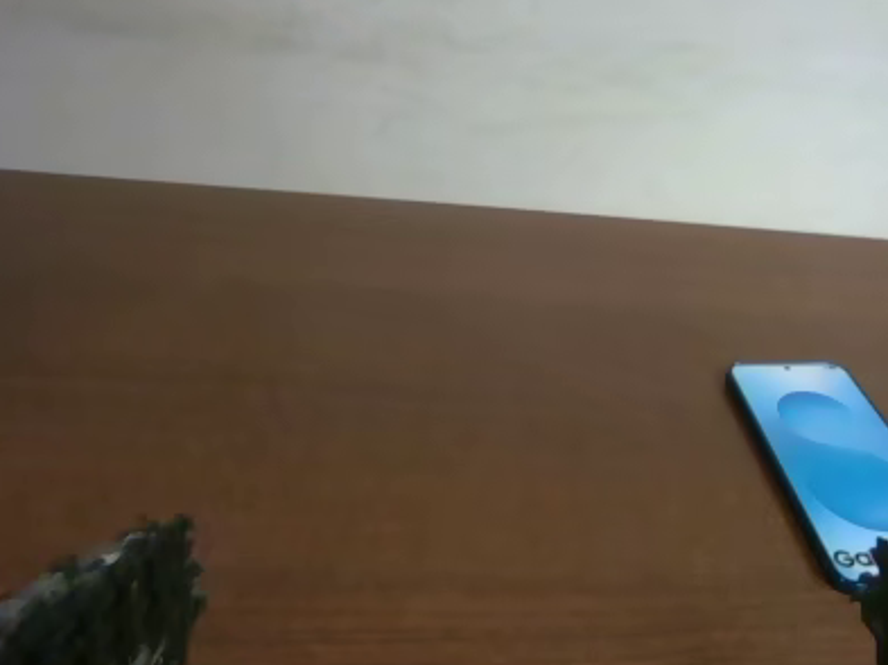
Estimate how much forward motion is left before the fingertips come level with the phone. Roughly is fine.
205 mm
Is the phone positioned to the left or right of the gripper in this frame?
Right
